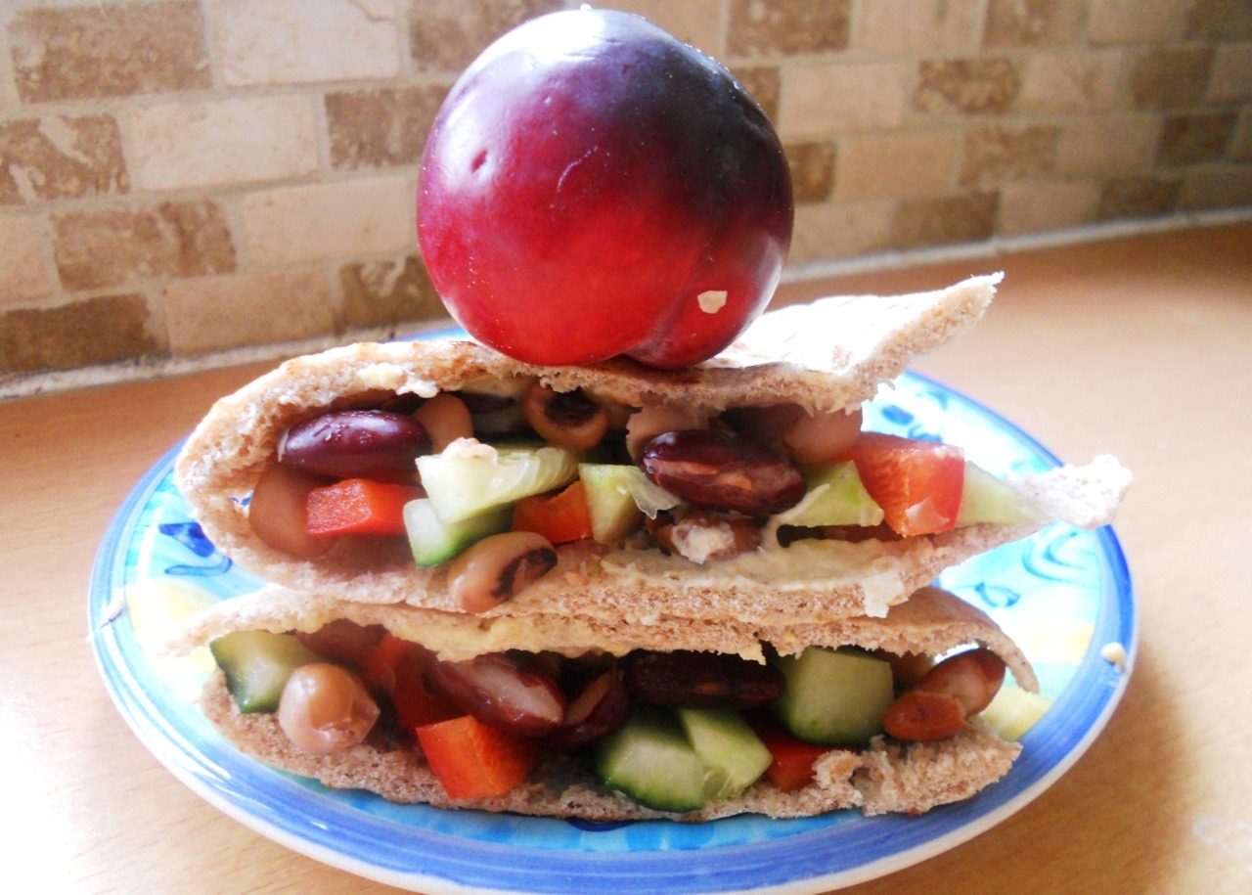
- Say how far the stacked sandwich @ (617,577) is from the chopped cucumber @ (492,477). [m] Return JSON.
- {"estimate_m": 0.023}
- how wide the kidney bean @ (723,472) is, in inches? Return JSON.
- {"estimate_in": 0.4}
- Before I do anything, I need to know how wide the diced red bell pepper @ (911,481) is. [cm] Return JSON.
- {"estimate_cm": 1.3}
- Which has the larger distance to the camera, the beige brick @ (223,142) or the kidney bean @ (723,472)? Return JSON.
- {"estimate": "beige brick"}
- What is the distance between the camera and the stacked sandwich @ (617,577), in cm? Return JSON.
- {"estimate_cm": 20.1}
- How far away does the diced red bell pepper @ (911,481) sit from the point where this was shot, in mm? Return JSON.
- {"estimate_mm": 203}
